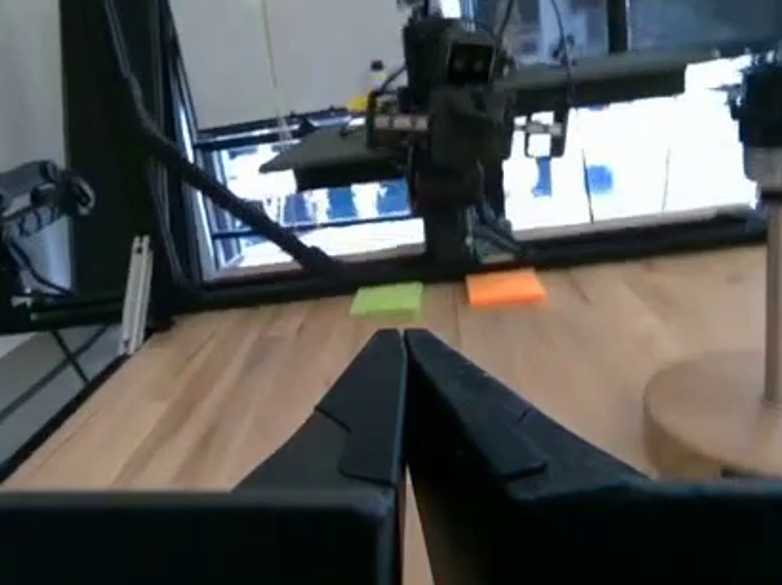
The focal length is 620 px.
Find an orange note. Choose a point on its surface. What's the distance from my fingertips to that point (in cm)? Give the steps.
Where the fingertips would meet: pixel (405, 354), depth ≈ 10.9 cm
Orange note: pixel (506, 288), depth ≈ 66.8 cm
Forward = object depth - fingertip depth = 66.8 - 10.9 = 55.9 cm
Right of the fingertips ≈ 16.3 cm
Down from the fingertips ≈ 2.4 cm
Distance = sqrt(forward^2 + right^2 + down^2) = sqrt(55.9^2 + 16.3^2 + 2.4^2) = 58.3 cm
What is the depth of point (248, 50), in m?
2.949
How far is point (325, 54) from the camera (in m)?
2.870
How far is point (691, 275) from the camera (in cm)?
62.9
